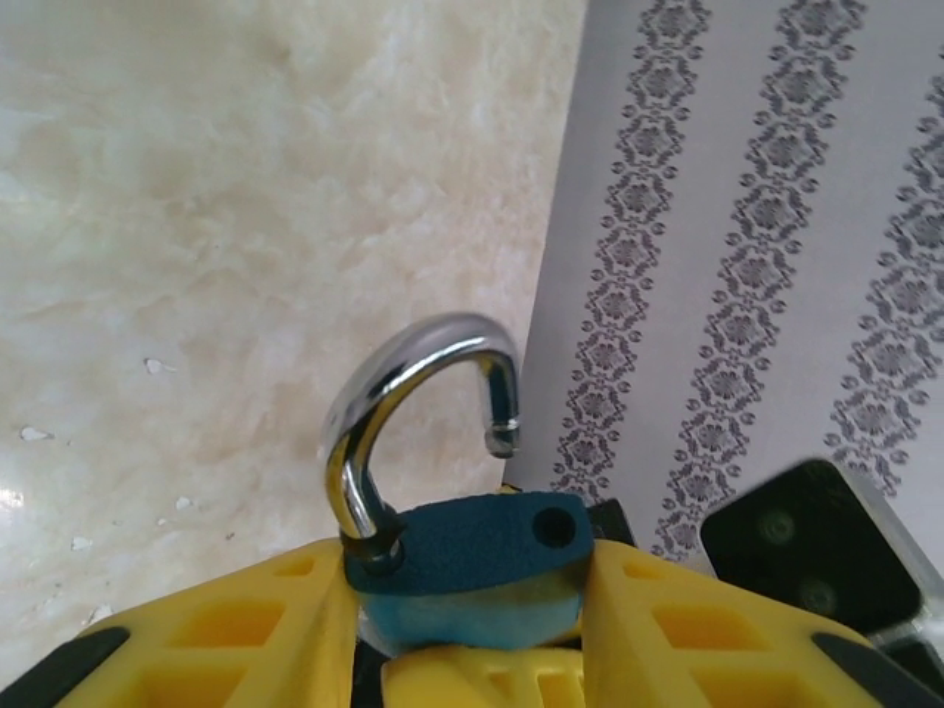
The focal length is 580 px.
Q: How far off are the gripper fingertips from the blue padlock at (474, 571) in centimeters?
A: Approx. 1 cm
